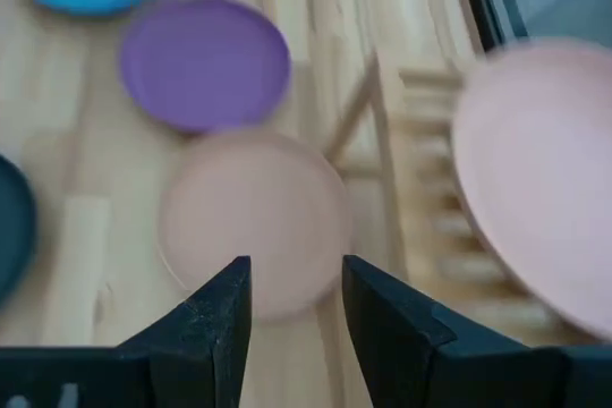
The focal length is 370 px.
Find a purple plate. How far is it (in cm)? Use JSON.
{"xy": [204, 56], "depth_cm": 44.9}
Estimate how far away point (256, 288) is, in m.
0.361
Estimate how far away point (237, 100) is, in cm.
43.2
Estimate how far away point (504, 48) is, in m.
0.500
